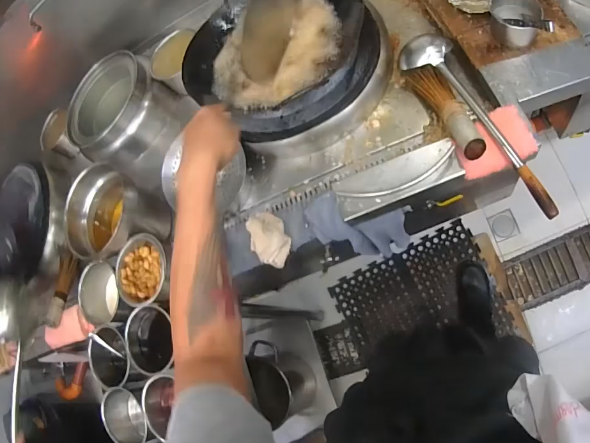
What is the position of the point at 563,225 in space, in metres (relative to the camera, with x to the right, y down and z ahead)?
(1.062, 0.003, 1.295)

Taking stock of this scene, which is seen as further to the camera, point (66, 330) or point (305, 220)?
point (66, 330)

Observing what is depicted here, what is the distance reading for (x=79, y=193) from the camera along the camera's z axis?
0.909 meters

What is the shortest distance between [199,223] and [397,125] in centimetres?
59.1

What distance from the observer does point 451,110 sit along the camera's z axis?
2.330 feet

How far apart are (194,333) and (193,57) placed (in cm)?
68.3

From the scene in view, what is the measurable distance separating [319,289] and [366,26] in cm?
103.5

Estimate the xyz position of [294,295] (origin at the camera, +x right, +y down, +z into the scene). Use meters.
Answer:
(-0.006, 0.309, 1.619)

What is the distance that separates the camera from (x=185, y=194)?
0.436m

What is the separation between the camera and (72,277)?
3.586 ft

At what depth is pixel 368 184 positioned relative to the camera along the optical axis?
2.437 ft

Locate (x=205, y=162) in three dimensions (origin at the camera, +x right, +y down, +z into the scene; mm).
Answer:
(-103, -67, 439)

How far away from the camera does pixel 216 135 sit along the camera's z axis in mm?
458

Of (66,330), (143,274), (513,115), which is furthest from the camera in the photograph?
(66,330)

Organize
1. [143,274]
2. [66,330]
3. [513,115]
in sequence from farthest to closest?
[66,330] > [143,274] > [513,115]

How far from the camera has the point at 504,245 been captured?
1.338m

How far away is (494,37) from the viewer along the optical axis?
0.753 metres

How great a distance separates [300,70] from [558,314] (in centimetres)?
124.7

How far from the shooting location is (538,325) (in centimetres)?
123.0

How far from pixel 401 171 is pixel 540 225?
3.082ft

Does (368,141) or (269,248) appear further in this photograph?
(368,141)

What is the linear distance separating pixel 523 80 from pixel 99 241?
44.03 inches
